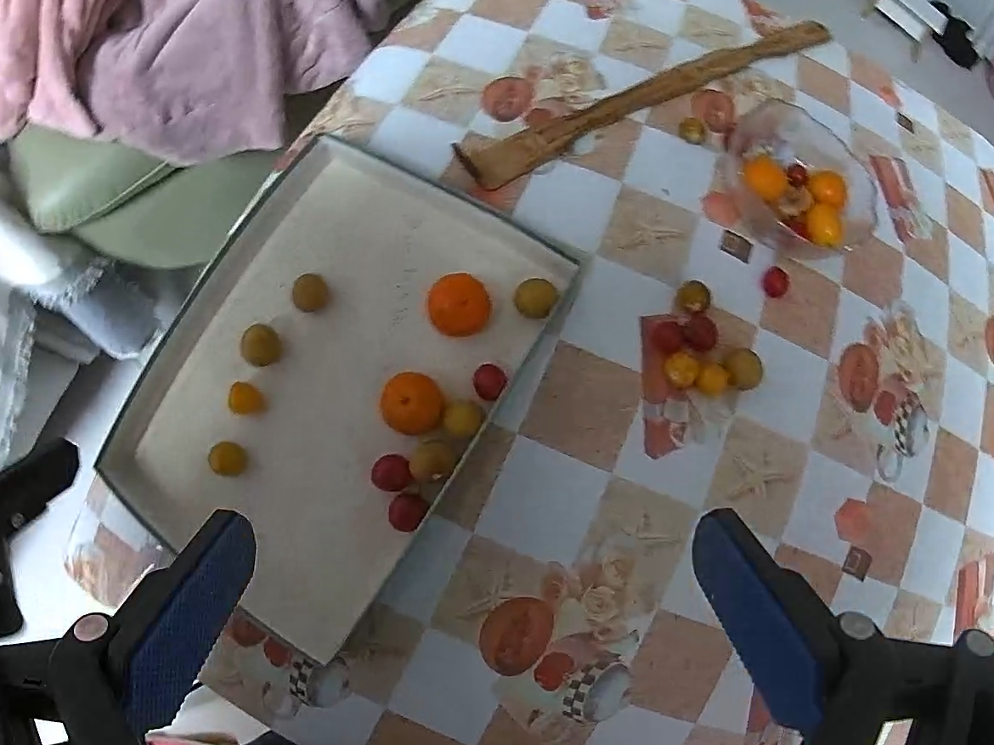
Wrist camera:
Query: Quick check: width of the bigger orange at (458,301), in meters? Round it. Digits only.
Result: 0.04
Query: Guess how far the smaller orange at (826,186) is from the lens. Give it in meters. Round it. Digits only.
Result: 0.31
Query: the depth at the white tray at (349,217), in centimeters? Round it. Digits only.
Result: 35
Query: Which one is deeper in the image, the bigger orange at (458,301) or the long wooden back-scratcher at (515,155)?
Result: long wooden back-scratcher
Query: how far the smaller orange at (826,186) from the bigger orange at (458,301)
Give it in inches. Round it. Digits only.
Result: 11
